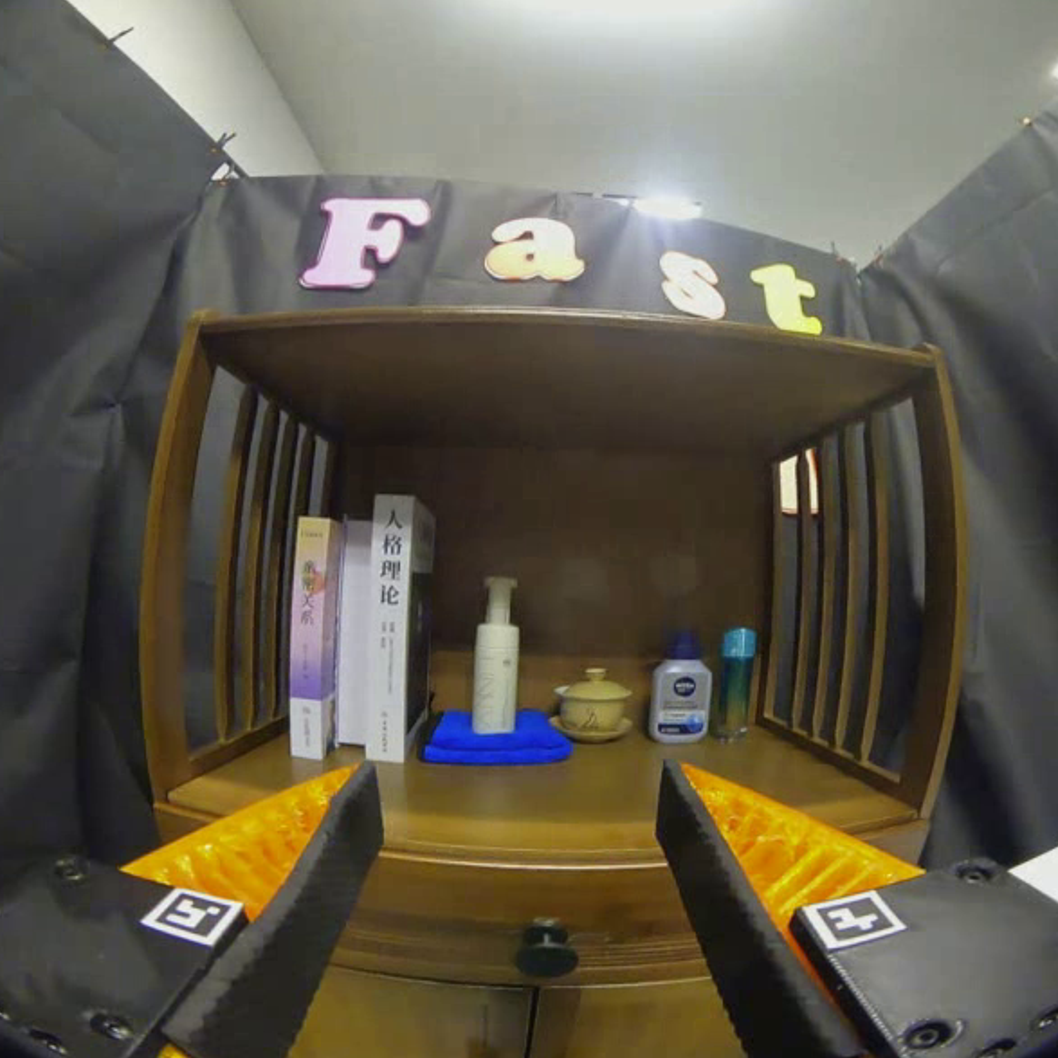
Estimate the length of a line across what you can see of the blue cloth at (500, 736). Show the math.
Physical size ≈ 11.8 cm
Edge pixels: (431, 736), (563, 736)
Size in the image = 563 − 431 = 132 px
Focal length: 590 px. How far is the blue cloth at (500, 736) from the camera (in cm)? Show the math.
Distance from the camera = focal length × physical size ÷ size in the image = 590 × 11.8 ÷ 132 = 52.7 cm
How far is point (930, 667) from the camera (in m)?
0.344
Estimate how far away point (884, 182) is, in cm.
123.7
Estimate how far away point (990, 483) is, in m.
0.950
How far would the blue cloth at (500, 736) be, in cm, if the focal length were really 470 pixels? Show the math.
Distance from the camera = focal length × physical size ÷ size in the image = 470 × 11.8 ÷ 132 = 42.0 cm
